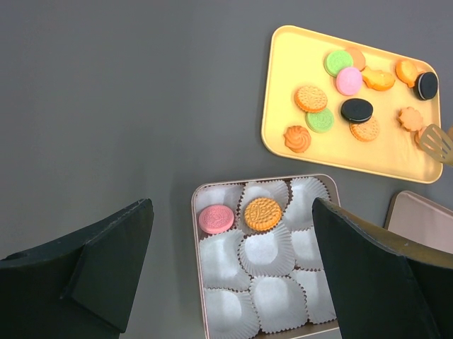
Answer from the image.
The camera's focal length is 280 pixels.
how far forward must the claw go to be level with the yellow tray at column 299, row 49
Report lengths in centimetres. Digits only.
35.6
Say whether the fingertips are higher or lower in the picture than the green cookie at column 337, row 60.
lower
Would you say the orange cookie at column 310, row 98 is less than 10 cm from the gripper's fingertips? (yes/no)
no
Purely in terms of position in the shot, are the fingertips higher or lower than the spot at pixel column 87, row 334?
higher
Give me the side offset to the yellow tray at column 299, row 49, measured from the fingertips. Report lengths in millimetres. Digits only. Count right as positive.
109
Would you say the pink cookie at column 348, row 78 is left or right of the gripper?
right
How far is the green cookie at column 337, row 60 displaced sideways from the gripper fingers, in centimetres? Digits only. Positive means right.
16.9
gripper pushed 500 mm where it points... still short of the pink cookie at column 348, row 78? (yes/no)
no
